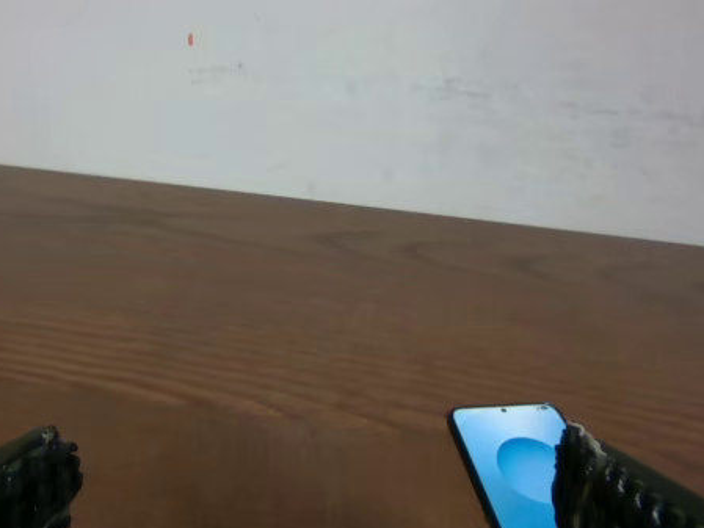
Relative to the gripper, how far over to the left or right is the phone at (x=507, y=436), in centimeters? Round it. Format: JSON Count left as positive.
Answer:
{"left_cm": -11}
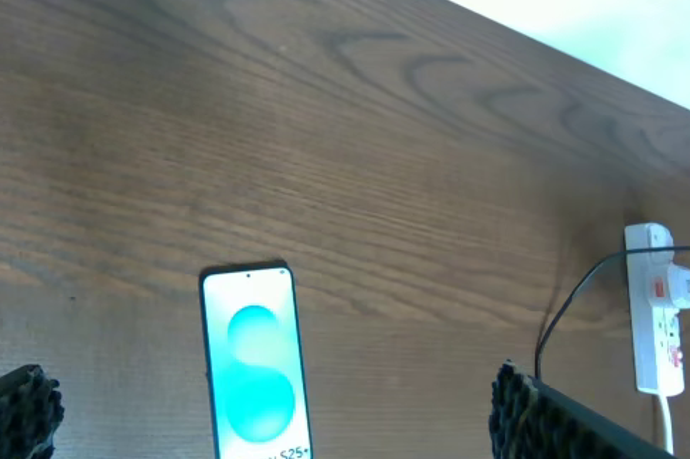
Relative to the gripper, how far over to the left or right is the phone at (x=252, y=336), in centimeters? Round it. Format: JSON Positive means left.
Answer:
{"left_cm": 2}
